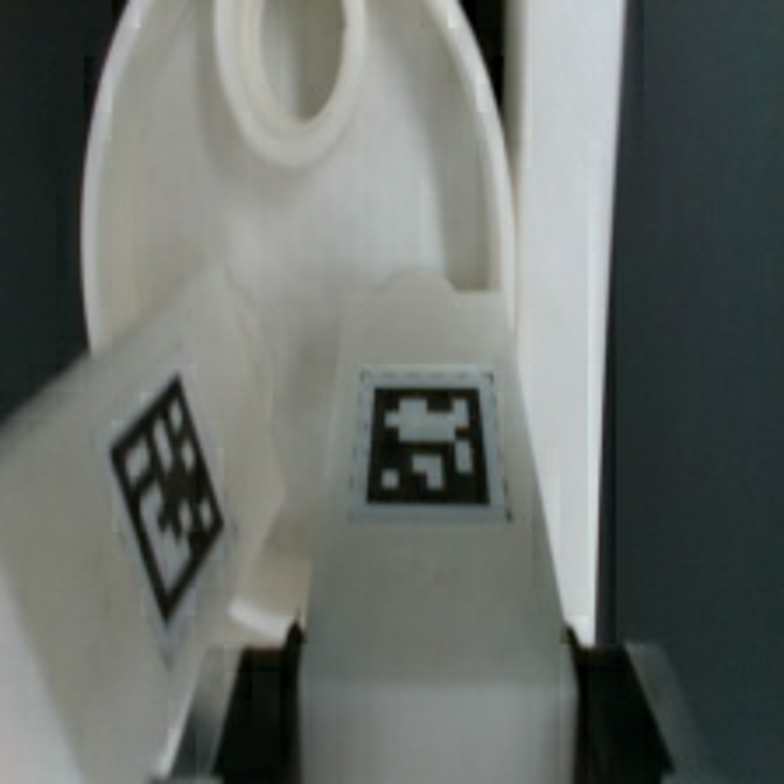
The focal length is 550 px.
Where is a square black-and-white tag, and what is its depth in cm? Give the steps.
Location: (425, 442)
Endpoints: (355, 444), (498, 444)
Span in the image = 498 - 355 = 143 px
Actual span ~ 2.3 cm
Depth = focal length * actual span / span in the image = 550 * 2.3 / 143 = 8.8 cm
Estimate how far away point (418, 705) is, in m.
0.066
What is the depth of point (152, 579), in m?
0.096
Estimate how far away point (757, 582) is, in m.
0.172
